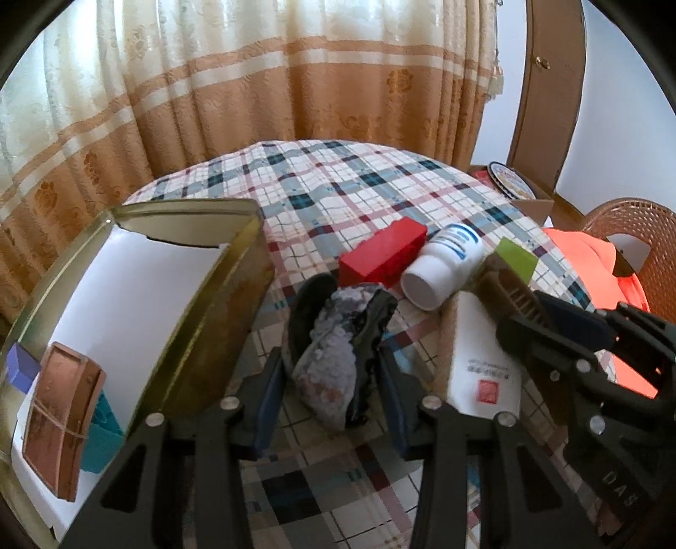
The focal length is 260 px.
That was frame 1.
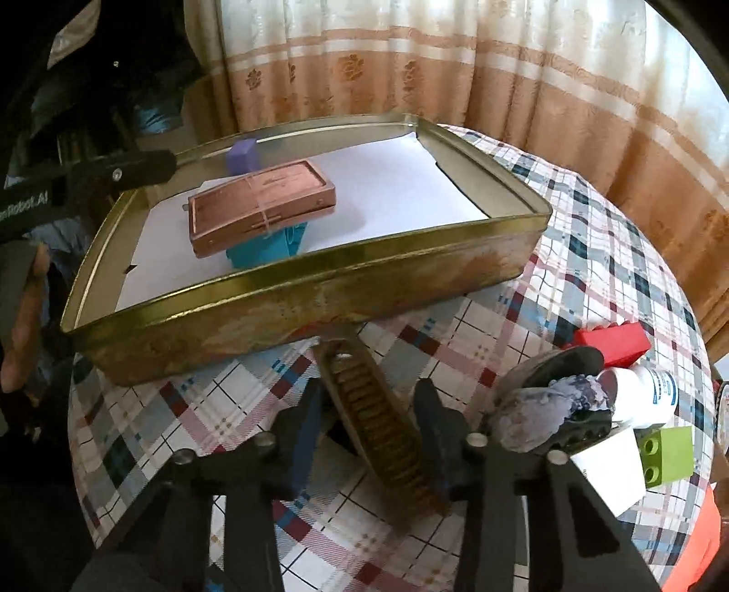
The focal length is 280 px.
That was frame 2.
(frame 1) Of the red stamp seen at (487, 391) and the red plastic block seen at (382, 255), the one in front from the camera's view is the red stamp.
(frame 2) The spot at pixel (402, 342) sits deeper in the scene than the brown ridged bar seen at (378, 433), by 4 cm.
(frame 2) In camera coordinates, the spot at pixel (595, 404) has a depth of 9 cm.
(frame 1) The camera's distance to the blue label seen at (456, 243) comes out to 14 cm.
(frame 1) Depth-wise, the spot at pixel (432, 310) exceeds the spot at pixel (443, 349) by 3 cm.
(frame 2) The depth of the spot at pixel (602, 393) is 9 cm.
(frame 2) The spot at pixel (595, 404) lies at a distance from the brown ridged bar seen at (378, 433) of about 10 cm.
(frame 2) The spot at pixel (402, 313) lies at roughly 15 cm from the camera.
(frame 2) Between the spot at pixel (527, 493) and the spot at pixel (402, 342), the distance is 10 cm.
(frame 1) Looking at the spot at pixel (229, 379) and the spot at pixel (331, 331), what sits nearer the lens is the spot at pixel (331, 331).
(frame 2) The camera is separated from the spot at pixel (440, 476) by 7 cm.
